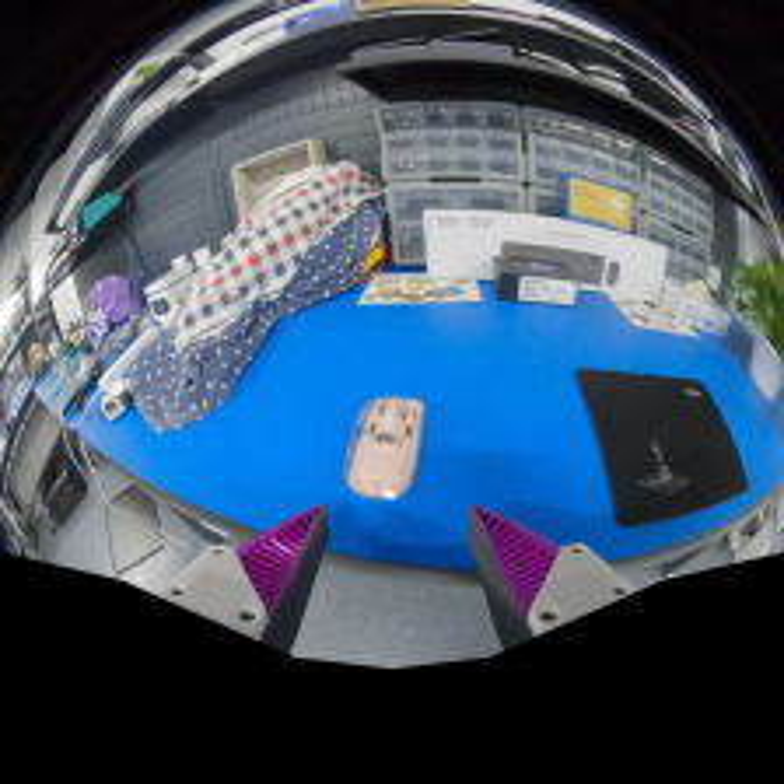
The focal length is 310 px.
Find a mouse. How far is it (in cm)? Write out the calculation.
Pixel: (383, 460)
Edges: (352, 443), (418, 452)
Apparent size = √((418 - 352)² + (452 - 443)²) = 67 px
Real size ≈ 5.7 cm
Distance = focal length × real size / apparent size = 310 × 5.7 / 67 = 26.4 cm
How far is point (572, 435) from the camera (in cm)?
25.5
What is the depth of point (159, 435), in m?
0.32
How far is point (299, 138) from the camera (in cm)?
58.5
